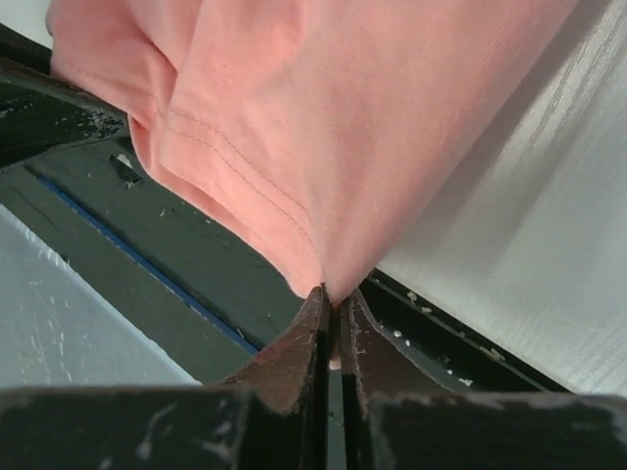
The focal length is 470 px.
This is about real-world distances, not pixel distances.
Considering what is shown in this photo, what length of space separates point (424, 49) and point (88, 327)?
329 millimetres

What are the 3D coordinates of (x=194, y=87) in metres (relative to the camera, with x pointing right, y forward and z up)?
(-0.042, 0.167, 0.052)

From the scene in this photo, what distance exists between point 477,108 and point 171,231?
7.00 inches

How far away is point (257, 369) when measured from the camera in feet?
0.272

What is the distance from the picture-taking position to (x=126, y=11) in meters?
0.181

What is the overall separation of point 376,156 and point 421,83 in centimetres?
2.2

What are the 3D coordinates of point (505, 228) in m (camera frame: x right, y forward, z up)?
(0.058, 0.135, 0.002)

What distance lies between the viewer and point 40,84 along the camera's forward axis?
16.7 centimetres

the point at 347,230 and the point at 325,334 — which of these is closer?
the point at 325,334

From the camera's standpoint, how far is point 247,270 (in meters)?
0.218

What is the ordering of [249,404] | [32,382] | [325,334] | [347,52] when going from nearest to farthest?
[249,404], [325,334], [347,52], [32,382]

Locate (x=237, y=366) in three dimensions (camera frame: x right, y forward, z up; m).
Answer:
(-0.039, 0.245, -0.068)

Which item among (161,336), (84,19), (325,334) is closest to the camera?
(325,334)

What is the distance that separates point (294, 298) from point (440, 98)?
0.385 feet

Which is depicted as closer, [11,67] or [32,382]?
[11,67]

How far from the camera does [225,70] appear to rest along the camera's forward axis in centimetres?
15.8

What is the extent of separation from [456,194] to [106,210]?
0.215m

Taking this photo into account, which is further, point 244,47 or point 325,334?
point 244,47

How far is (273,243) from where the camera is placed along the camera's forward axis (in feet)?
0.546

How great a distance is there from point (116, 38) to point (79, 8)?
0.018 m

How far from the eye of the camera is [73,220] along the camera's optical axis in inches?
11.88

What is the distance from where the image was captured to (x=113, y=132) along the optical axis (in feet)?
0.642

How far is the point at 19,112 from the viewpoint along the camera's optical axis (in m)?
0.173
